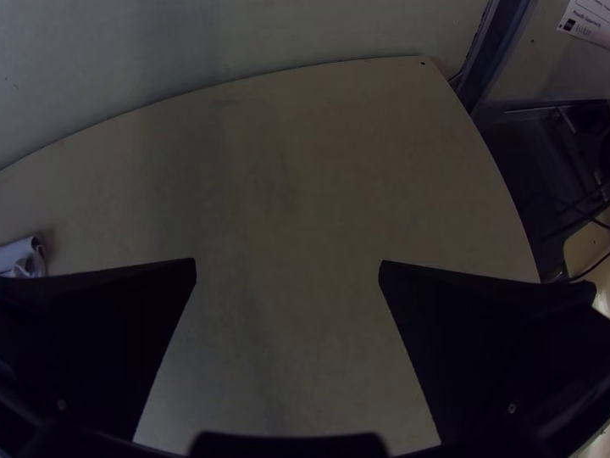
What depth does the camera see the point at (96,165) at? (in meters) Number only.
=> 0.311
What depth does the camera see the point at (155,110) at? (in meters) Number only.
=> 0.336
What depth does the camera see the point at (352,408) at? (in meters) Number only.
=> 0.232
What depth does the camera see the point at (60,156) at? (in meters) Number only.
=> 0.317
What depth does the camera see the point at (353,398) at? (in meters) Number only.
=> 0.235
What depth does the camera see the point at (432,377) at? (in meters) Number only.
=> 0.073
